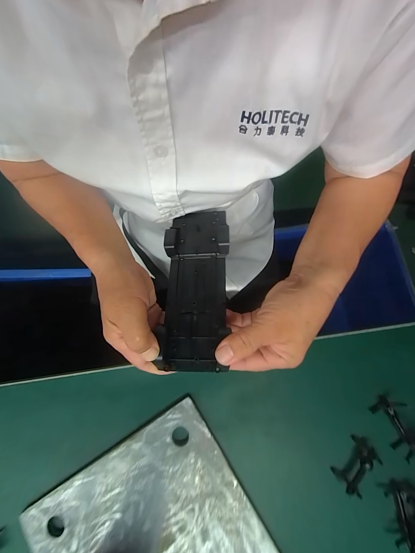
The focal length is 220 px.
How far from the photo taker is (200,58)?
0.469 ft

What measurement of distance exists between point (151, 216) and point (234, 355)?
0.682ft

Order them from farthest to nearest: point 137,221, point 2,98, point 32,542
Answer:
point 137,221
point 32,542
point 2,98

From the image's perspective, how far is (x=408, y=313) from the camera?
690 mm

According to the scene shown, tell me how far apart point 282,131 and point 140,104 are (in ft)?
0.387

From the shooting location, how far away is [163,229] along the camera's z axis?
0.391 m

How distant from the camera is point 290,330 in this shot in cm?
19.1

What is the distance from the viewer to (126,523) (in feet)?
0.714

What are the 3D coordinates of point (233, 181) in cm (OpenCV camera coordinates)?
(2.6, -9.6, 22.2)

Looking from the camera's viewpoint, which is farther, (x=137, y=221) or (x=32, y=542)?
(x=137, y=221)

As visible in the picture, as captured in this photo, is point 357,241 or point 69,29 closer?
point 69,29

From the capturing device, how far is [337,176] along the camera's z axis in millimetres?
288

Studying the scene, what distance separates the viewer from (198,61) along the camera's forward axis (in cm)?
14.5

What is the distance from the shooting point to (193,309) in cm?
24.7

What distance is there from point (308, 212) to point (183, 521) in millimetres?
800

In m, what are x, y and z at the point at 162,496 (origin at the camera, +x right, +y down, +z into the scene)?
(-0.045, 0.222, 0.223)

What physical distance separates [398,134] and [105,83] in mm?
259

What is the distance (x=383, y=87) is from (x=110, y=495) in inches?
17.23

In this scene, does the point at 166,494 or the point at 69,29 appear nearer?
the point at 69,29

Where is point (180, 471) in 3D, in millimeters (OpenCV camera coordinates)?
(-28, 202, 228)

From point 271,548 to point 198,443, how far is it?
0.115 meters

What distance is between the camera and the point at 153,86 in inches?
6.35

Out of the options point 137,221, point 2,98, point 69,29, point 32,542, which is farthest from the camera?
point 137,221
